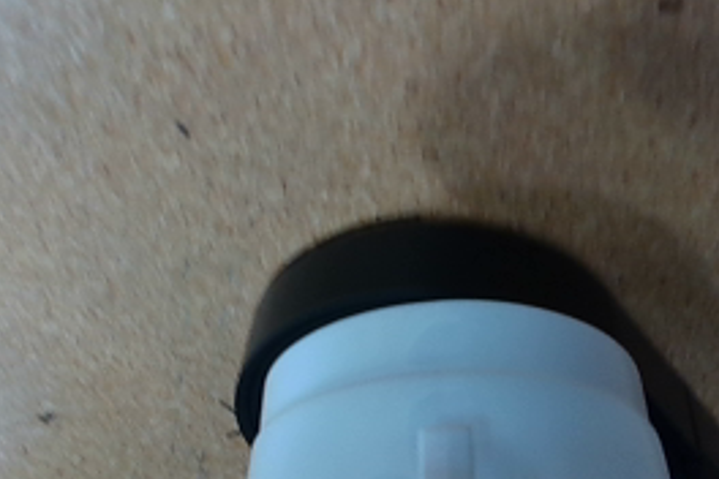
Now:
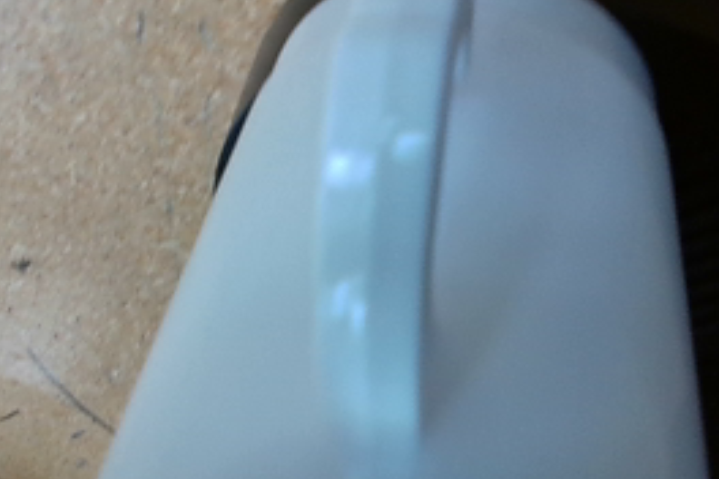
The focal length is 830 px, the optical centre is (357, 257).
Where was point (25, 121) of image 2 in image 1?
[82, 319]
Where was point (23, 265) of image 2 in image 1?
[47, 418]
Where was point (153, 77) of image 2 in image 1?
[188, 298]
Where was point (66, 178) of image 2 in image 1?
[103, 357]
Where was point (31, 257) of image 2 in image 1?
[56, 411]
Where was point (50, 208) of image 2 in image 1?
[83, 377]
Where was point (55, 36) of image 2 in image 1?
[121, 270]
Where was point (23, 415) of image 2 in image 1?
out of view
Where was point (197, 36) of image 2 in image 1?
[225, 275]
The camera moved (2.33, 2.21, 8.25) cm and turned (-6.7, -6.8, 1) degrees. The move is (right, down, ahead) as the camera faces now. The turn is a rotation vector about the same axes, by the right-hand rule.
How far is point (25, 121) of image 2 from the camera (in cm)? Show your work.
Match in image 1: (82, 319)
Lens distortion: small
Without the rotation = (82, 319) rotated by (6.7, 6.8, -1) degrees = (188, 225)
Parallax in x = 188 - 25 = 163 px
Pixels from centre = 188 - 357 = -169 px
Depth = (focal length · move right - pixels from centre · move ahead) / parallax = (830 · 2.33 - (-169) · 8.25) / 163 = (1933.9 - (-1394.25)) / 163 = 3328.15 / 163 = 20.4 cm
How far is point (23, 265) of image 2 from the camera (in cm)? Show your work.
Match in image 1: (47, 418)
Lens distortion: small
Without the rotation = (47, 418) rotated by (6.7, 6.8, -1) degrees = (161, 319)
Parallax in x = 161 - 23 = 138 px
Pixels from centre = 161 - 357 = -196 px
Depth = (focal length · move right - pixels from centre · move ahead) / parallax = (830 · 2.33 - (-196) · 8.25) / 138 = (1933.9 - (-1617)) / 138 = 3550.9 / 138 = 25.7 cm
